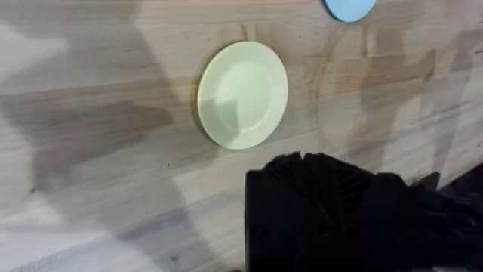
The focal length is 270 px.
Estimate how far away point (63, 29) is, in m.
0.201
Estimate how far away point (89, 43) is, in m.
0.212
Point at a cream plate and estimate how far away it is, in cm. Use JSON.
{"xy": [244, 94], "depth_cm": 30.0}
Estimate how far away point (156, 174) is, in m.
0.272
